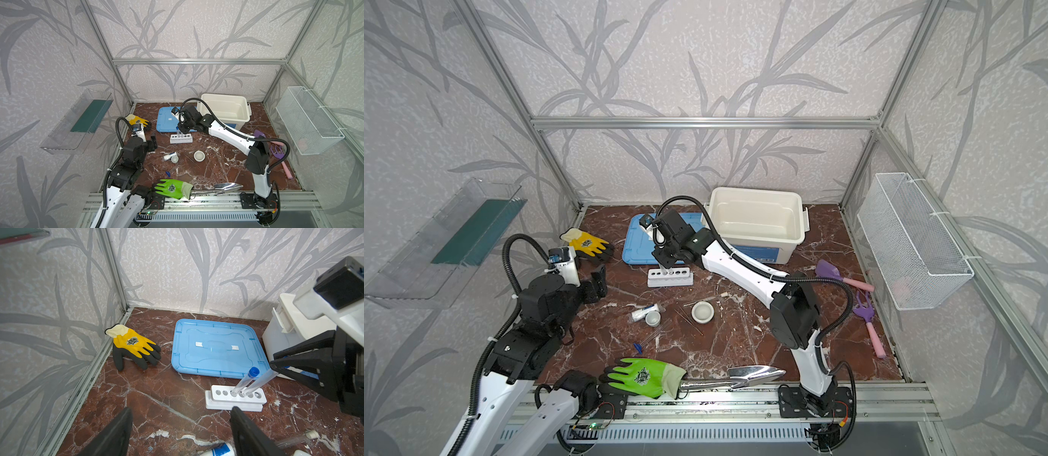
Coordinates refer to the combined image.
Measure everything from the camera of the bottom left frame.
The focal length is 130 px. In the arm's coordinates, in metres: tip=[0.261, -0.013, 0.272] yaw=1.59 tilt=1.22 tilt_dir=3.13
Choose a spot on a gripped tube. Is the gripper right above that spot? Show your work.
Gripped tube: pixel (259, 382)
Spot straight below the gripper: (171, 452)
Error right in the picture ≈ 0.181 m
Error up in the picture ≈ 0.098 m
Picture right, in the arm's axes = (cos(yaw), sin(yaw)) = (cos(1.59), sin(1.59)) = (-0.019, 1.000)
Picture up, in the arm's axes = (-sin(yaw), cos(yaw)) = (-1.000, -0.019)
Move = error right · picture right + error up · picture up = 0.181 · (-0.019, 1.000) + 0.098 · (-1.000, -0.019) = (-0.101, 0.179) m
Target = tip + move = (0.261, -0.013) + (-0.101, 0.179) = (0.160, 0.166) m
Length of the move = √((-0.101)² + 0.179²) = 0.206 m
Lined up (within 0.02 m)? 0.206 ≥ 0.02, so no
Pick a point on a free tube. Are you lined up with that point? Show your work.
Free tube: pixel (242, 383)
Spot straight below the gripper: (171, 452)
Error right in the picture ≈ 0.151 m
Error up in the picture ≈ 0.101 m
Picture right, in the arm's axes = (cos(yaw), sin(yaw)) = (cos(1.59), sin(1.59)) = (-0.019, 1.000)
Picture up, in the arm's axes = (-sin(yaw), cos(yaw)) = (-1.000, -0.019)
Move = error right · picture right + error up · picture up = 0.151 · (-0.019, 1.000) + 0.101 · (-1.000, -0.019) = (-0.104, 0.149) m
Target = tip + move = (0.261, -0.013) + (-0.104, 0.149) = (0.157, 0.136) m
Length of the move = √((-0.104)² + 0.149²) = 0.182 m
Lined up (within 0.02 m)? 0.182 ≥ 0.02, so no
